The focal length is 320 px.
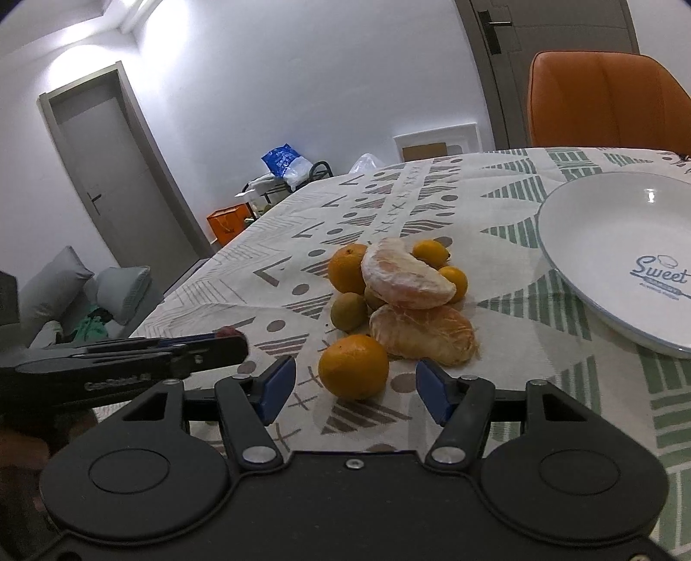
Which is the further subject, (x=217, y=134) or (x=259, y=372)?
(x=217, y=134)

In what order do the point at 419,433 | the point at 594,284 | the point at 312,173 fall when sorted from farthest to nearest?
1. the point at 312,173
2. the point at 594,284
3. the point at 419,433

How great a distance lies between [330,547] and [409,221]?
1.001 feet

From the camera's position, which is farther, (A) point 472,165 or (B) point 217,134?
(B) point 217,134

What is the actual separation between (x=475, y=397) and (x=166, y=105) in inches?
117.07

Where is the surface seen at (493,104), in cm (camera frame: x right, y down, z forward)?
(68.9, -89.5, 130.9)

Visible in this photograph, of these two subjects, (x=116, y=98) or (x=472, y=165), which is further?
(x=116, y=98)

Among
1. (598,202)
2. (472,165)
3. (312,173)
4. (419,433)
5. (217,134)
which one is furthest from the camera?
(217,134)

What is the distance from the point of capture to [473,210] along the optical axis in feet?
0.98

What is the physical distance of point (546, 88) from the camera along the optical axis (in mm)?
475

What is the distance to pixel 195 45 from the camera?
1.61 m

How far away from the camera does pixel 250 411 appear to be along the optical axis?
0.07m

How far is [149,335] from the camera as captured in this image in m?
0.33

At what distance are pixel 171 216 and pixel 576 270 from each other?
9.737 ft

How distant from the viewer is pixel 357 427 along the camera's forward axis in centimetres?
16.3

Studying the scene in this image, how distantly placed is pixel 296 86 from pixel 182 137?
4.033 feet

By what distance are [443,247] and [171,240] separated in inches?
111.46

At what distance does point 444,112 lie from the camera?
1451 millimetres

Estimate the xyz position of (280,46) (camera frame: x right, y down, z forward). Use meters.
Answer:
(-0.438, -1.414, 1.487)

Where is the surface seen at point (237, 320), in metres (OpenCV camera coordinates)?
(-0.112, 0.034, 0.293)

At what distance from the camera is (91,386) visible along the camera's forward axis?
0.347 ft

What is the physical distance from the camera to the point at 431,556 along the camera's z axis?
0.107 feet

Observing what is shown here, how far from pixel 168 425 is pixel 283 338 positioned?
189 mm
